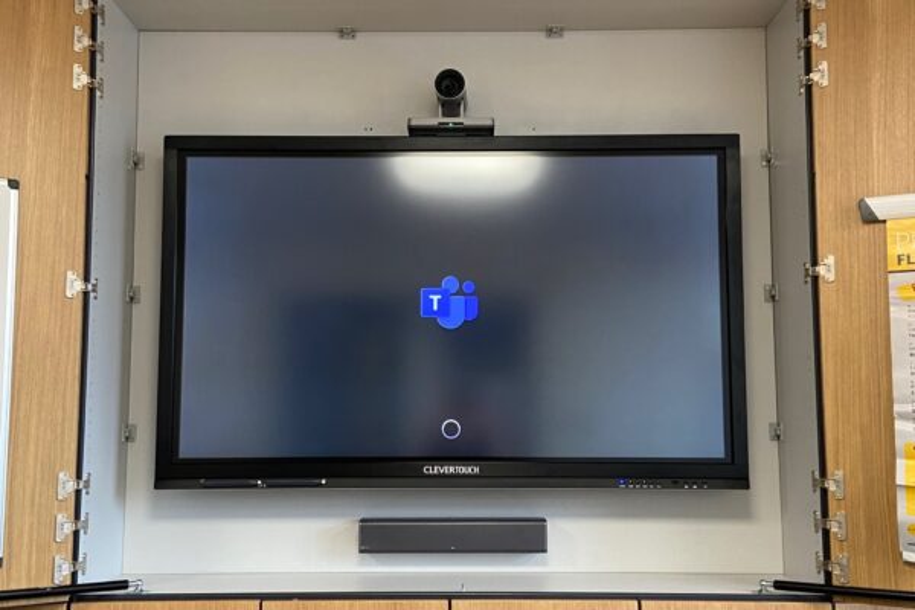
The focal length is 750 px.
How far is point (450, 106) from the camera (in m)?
2.60
